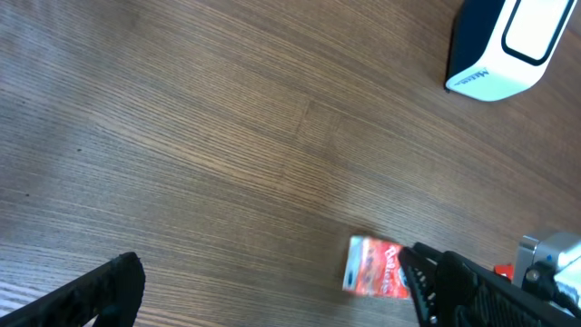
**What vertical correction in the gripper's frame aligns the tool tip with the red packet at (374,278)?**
Down 15.8 cm

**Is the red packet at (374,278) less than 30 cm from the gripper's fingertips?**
Yep

